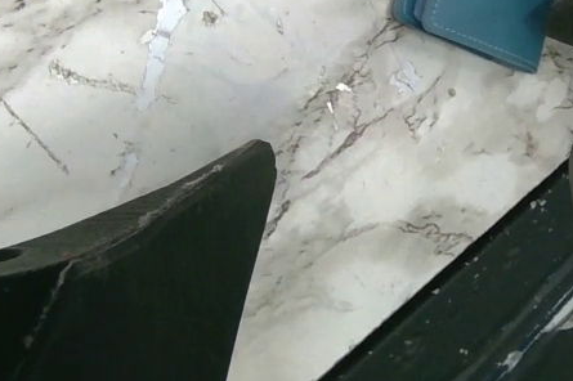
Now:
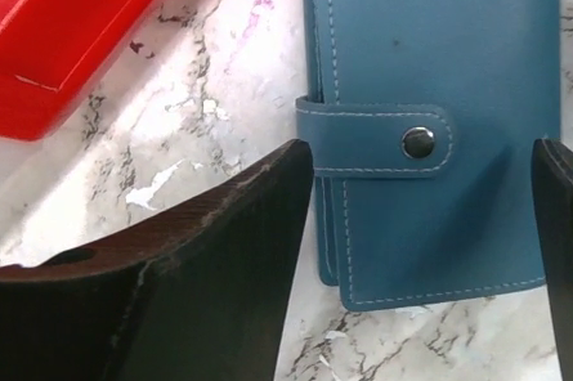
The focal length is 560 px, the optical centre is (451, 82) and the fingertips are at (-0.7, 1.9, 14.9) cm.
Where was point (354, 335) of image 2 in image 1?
[356, 92]
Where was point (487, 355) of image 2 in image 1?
[441, 140]
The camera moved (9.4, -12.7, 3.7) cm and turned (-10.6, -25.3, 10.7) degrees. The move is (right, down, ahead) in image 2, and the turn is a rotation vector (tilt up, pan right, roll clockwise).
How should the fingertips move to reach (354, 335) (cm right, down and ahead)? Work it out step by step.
In image 1: (356, 92)
Lens distortion: small
Corrected for the turn = (356, 92) rotated by (10.6, 25.3, -10.7) degrees = (601, -20)
Parallax in y = -20 - 335 = -355 px
Pixels from centre = -20 - 82 = -102 px
Depth = (focal length * move down - pixels from centre * move ahead) / parallax = (560 * (-12.7) - (-102) * 3.7) / (-355) = (-7112 - (-377.4)) / (-355) = -6734.6 / (-355) = 19.0 cm
Right of the camera = (x - centre x) * depth / focal length = (354 - 451) * 19.0 / 560 = -3.3 cm
Down from the camera = (y - centre y) * depth / focal length = (335 - 82) * 19.0 / 560 = 8.6 cm
Offset = (right, down, depth) - fingertips = (-3.3, 8.6, 19.0) - (-0.7, 1.9, 14.9) = (-2.6, 6.7, 4.1) cm
If I closed now, would that point be between the fingertips? no
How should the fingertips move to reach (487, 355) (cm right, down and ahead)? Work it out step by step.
In image 1: (441, 140)
Lens distortion: small
Corrected for the turn = (441, 140) rotated by (10.6, 25.3, -10.7) degrees = (705, 11)
Parallax in y = 11 - 355 = -344 px
Pixels from centre = 11 - 82 = -71 px
Depth = (focal length * move down - pixels from centre * move ahead) / parallax = (560 * (-12.7) - (-71) * 3.7) / (-344) = (-7112 - (-262.7)) / (-344) = -6849.3 / (-344) = 19.9 cm
Right of the camera = (x - centre x) * depth / focal length = (487 - 451) * 19.9 / 560 = 1.3 cm
Down from the camera = (y - centre y) * depth / focal length = (355 - 82) * 19.9 / 560 = 9.7 cm
Offset = (right, down, depth) - fingertips = (1.3, 9.7, 19.9) - (-0.7, 1.9, 14.9) = (2.0, 7.8, 5.0) cm
If I closed now, would that point be between the fingertips? no
